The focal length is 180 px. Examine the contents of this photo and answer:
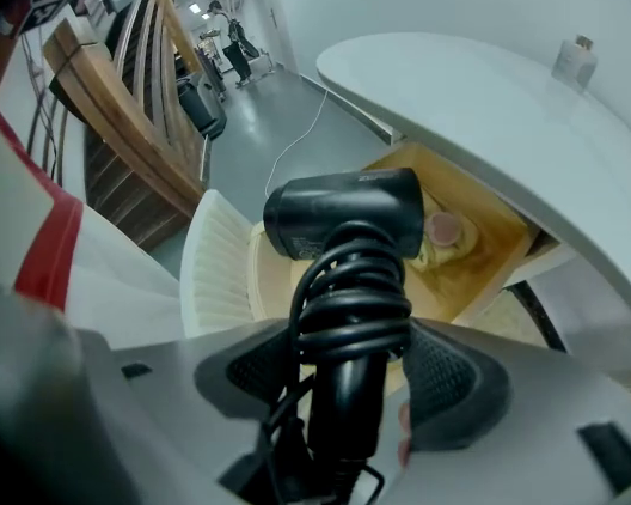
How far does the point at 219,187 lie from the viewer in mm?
1220

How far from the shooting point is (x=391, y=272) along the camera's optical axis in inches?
4.11

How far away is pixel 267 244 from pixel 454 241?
27.0cm

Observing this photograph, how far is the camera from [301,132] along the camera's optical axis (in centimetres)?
116.0

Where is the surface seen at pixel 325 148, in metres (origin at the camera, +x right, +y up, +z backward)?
(0.050, 0.660, -1.040)

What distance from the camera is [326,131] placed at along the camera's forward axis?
1.09 metres

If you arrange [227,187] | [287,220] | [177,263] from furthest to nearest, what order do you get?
1. [227,187]
2. [177,263]
3. [287,220]

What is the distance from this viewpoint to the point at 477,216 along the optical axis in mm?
195

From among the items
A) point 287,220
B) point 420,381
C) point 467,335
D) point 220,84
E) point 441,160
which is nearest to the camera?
point 467,335

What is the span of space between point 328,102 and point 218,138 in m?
1.11

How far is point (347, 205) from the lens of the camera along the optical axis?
0.12m

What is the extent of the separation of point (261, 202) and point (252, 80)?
7.820 ft

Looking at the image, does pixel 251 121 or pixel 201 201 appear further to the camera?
pixel 251 121

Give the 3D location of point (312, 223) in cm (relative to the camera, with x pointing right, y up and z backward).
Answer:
(-0.2, 2.1, -12.9)

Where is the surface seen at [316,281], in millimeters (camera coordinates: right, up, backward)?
(0, -17, -107)

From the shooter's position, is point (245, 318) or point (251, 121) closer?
point (245, 318)

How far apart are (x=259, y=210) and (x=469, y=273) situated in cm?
103.9

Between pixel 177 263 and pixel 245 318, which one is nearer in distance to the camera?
pixel 245 318

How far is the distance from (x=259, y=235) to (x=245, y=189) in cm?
106.0

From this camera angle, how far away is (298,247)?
141 mm

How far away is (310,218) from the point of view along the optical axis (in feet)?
0.42

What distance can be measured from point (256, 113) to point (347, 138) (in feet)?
3.68

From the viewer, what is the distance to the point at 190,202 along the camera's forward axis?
0.88m
